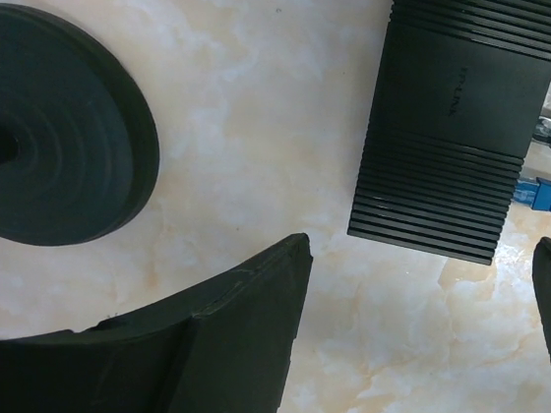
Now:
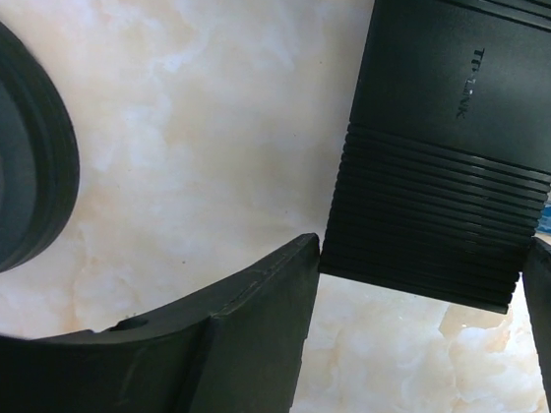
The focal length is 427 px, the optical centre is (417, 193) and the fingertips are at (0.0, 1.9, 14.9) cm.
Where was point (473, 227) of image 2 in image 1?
[463, 199]
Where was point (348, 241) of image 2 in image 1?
[368, 210]
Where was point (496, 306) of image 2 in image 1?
[482, 259]
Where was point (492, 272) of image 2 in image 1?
[479, 233]
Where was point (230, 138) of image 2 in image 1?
[274, 132]
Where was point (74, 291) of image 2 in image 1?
[153, 252]
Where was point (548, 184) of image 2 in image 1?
[519, 165]
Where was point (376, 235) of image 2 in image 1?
[388, 205]
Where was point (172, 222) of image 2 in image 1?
[229, 198]
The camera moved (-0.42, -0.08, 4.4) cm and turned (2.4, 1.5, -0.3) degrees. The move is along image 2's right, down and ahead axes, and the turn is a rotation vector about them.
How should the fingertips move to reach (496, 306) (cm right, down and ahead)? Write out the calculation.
Same point in image 1: (482, 259)
Lens distortion: small
Corrected for the turn = (482, 259) rotated by (-2.4, -1.5, 0.3) degrees = (471, 277)
Parallax in y = 277 - 306 = -29 px
Pixels from centre = 277 - 193 = 84 px
Depth = (focal length * move down - pixels from centre * move ahead) / parallax = (427 * (-0.08) - 84 * 4.4) / (-29) = (-34.16 - 369.6) / (-29) = -403.76 / (-29) = 13.9 cm
Right of the camera = (x - centre x) * depth / focal length = (496 - 417) * 13.9 / 427 = 2.6 cm
Down from the camera = (y - centre y) * depth / focal length = (306 - 193) * 13.9 / 427 = 3.7 cm
Offset = (right, down, depth) - fingertips = (2.6, 3.7, 13.9) - (0.0, 1.9, 14.9) = (2.6, 1.8, -1.0) cm
If I closed now, would that point be between the fingertips? maybe
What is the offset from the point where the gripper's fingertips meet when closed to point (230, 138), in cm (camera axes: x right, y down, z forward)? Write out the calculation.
Same point in image 1: (274, 132)
Lens distortion: small
Corrected for the turn = (274, 132) rotated by (-2.4, -1.5, 0.3) degrees = (263, 149)
Parallax in x = 263 - 230 = 33 px
Pixels from centre = 263 - 417 = -154 px
Depth = (focal length * move right - pixels from centre * move ahead) / parallax = (427 * (-0.42) - (-154) * 4.4) / 33 = (-179.34 - (-677.6)) / 33 = 498.26 / 33 = 15.1 cm
Right of the camera = (x - centre x) * depth / focal length = (230 - 417) * 15.1 / 427 = -6.6 cm
Down from the camera = (y - centre y) * depth / focal length = (138 - 193) * 15.1 / 427 = -1.9 cm
Offset = (right, down, depth) - fingertips = (-6.6, -1.9, 15.1) - (0.0, 1.9, 14.9) = (-6.6, -3.8, 0.2) cm
If I closed now, would that point be between the fingertips? no
